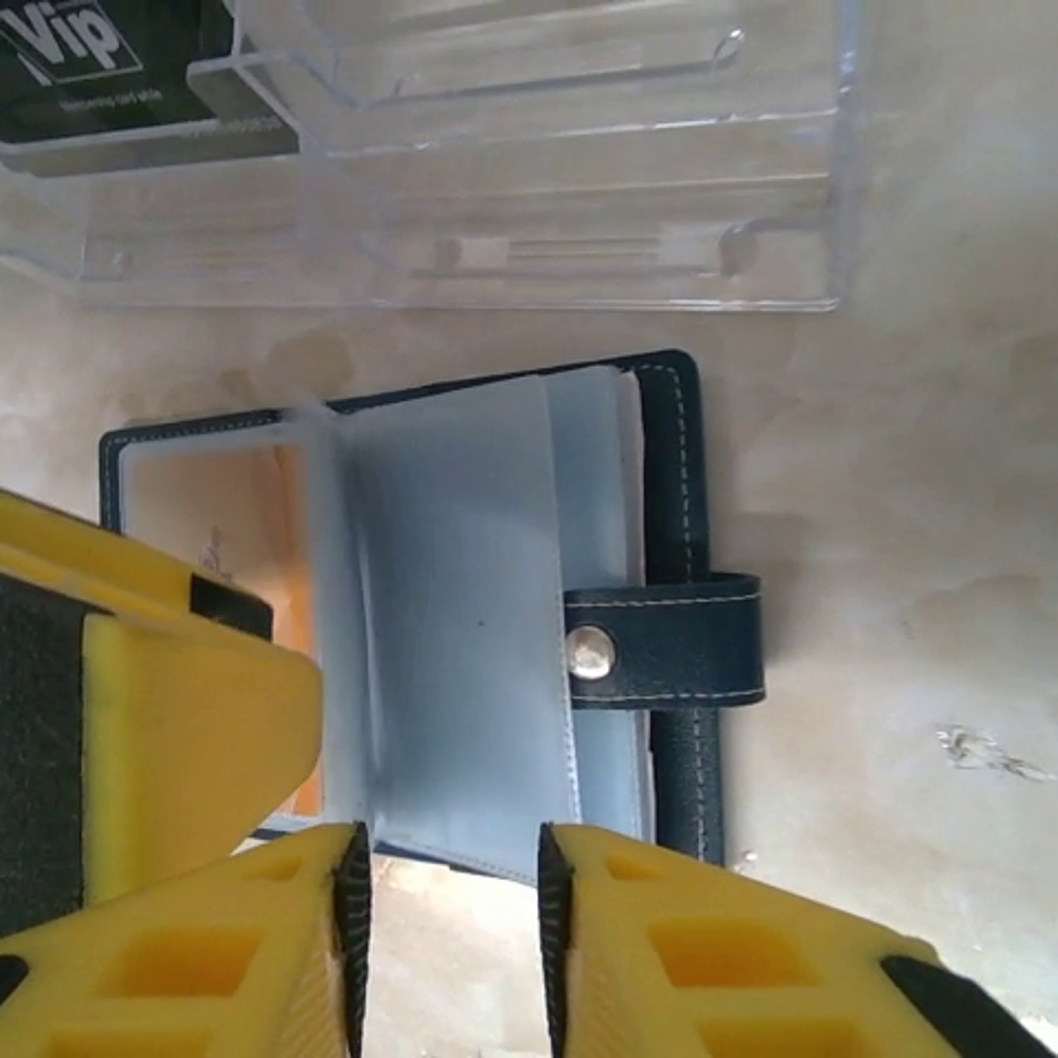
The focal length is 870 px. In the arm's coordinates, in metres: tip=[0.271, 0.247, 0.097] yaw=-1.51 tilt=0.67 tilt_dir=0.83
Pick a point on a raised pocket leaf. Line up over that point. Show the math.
Raised pocket leaf: pixel (450, 640)
Where the gripper would land: (645, 736)
Offset right in the image ≈ -0.041 m
Offset up in the image ≈ 0.016 m
Image right, in the arm's axes = (cos(yaw), sin(yaw)) = (cos(-1.51), sin(-1.51)) = (0.061, -0.998)
Image up, in the arm's axes = (-sin(yaw), cos(yaw)) = (0.998, 0.061)
Move = offset right × image right + offset up × image up = -0.041 × (0.061, -0.998) + 0.016 × (0.998, 0.061) = (0.013, 0.042) m
New position = tip + move = (0.271, 0.247) + (0.013, 0.042) = (0.284, 0.289) m
Distance to move = √(0.013² + 0.042²) = 0.044 m
Lined up before moving (within 0.02 m)? 0.044 ≥ 0.02, so no
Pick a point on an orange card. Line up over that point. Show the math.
Orange card: pixel (261, 549)
Where the gripper would land: (645, 736)
Offset right in the image ≈ -0.090 m
Offset up in the image ≈ 0.034 m
Image right, in the arm's axes = (cos(yaw), sin(yaw)) = (cos(-1.51), sin(-1.51)) = (0.061, -0.998)
Image up, in the arm's axes = (-sin(yaw), cos(yaw)) = (0.998, 0.061)
Move = offset right × image right + offset up × image up = -0.090 × (0.061, -0.998) + 0.034 × (0.998, 0.061) = (0.028, 0.092) m
New position = tip + move = (0.271, 0.247) + (0.028, 0.092) = (0.299, 0.339) m
Distance to move = √(0.028² + 0.092²) = 0.096 m
Lined up before moving (within 0.02 m)? 0.096 ≥ 0.02, so no
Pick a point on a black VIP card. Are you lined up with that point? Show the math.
Black VIP card: pixel (78, 69)
Where the gripper would land: (645, 736)
Offset right in the image ≈ -0.105 m
Offset up in the image ≈ 0.132 m
Image right, in the arm's axes = (cos(yaw), sin(yaw)) = (cos(-1.51), sin(-1.51)) = (0.061, -0.998)
Image up, in the arm's axes = (-sin(yaw), cos(yaw)) = (0.998, 0.061)
Move = offset right × image right + offset up × image up = -0.105 × (0.061, -0.998) + 0.132 × (0.998, 0.061) = (0.125, 0.113) m
New position = tip + move = (0.271, 0.247) + (0.125, 0.113) = (0.396, 0.360) m
Distance to move = √(0.125² + 0.113²) = 0.169 m
Lined up (within 0.02 m)? 0.169 ≥ 0.02, so no
